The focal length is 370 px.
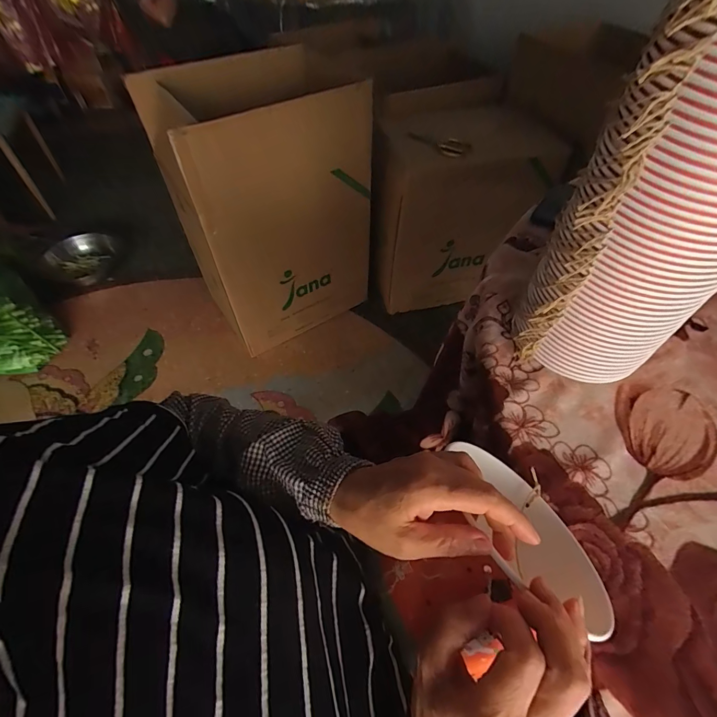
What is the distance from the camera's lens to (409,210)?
1304 mm

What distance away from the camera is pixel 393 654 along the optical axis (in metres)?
0.282

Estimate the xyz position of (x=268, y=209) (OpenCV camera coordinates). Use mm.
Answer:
(-267, -441, 1107)

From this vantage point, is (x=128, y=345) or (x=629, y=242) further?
(x=128, y=345)

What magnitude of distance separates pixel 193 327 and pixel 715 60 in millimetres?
1597

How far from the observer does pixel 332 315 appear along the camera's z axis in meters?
1.529

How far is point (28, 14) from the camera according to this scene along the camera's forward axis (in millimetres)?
1532

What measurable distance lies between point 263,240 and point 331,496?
1044 mm

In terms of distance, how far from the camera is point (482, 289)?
59.1 cm

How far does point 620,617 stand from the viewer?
0.318 metres

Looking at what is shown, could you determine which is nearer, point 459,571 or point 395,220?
point 459,571

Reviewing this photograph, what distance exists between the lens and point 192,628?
0.200m

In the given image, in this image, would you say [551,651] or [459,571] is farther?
[459,571]

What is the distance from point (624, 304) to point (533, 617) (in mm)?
334

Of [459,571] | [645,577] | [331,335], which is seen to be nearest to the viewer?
[459,571]

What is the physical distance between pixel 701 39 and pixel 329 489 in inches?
15.33

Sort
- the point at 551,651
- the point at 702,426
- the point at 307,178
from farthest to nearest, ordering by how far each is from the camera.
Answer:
the point at 307,178 > the point at 702,426 > the point at 551,651

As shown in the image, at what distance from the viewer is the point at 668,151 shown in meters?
0.289

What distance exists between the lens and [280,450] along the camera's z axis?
0.318 m

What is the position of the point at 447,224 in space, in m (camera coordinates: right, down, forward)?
(0.320, -0.480, 1.342)

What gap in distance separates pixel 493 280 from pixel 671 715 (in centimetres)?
49.3

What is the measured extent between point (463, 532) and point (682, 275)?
33.4 cm

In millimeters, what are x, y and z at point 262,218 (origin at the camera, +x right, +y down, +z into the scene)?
(-287, -418, 1112)
